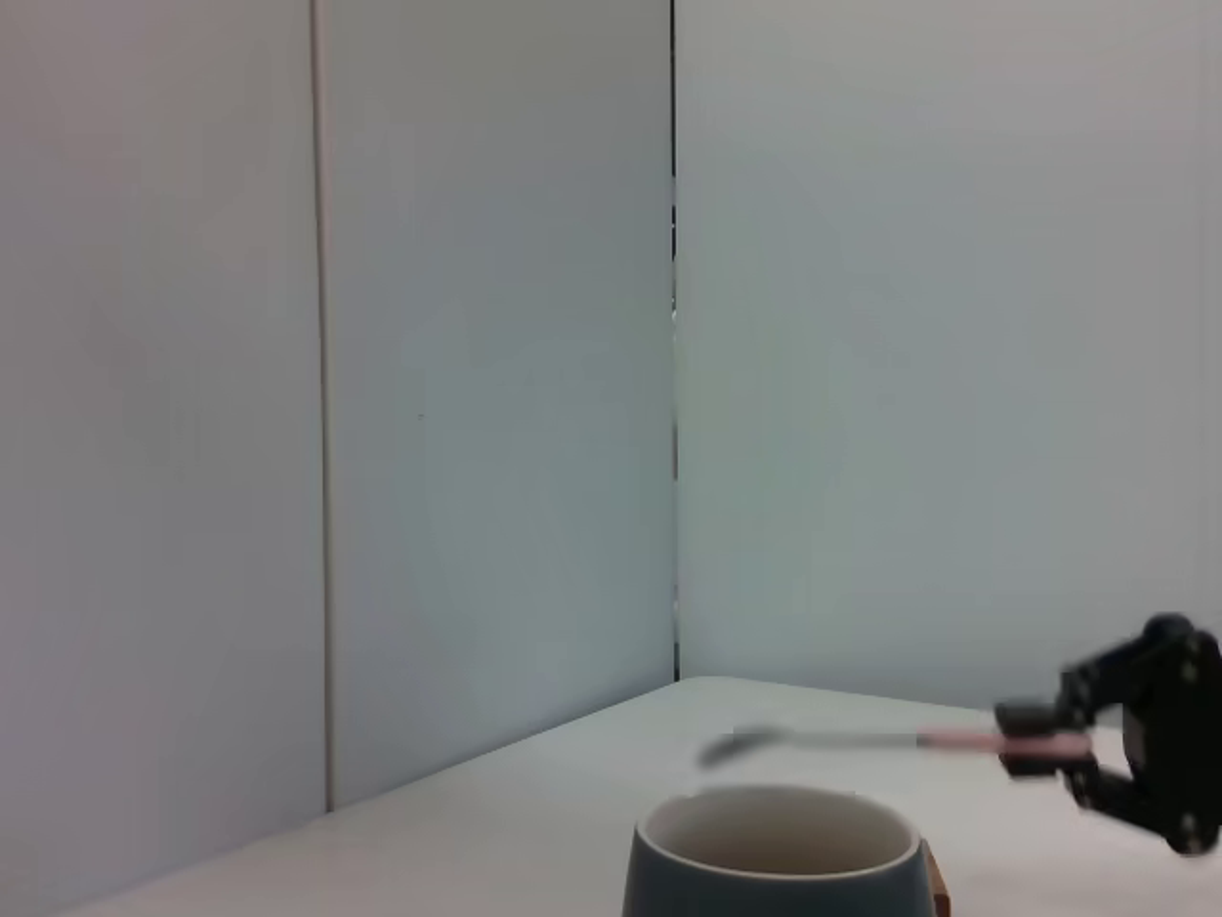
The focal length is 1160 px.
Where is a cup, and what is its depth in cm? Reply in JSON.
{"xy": [736, 851], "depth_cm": 34.4}
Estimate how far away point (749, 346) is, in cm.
90.3
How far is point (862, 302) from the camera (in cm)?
85.6
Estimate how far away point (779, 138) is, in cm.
88.3
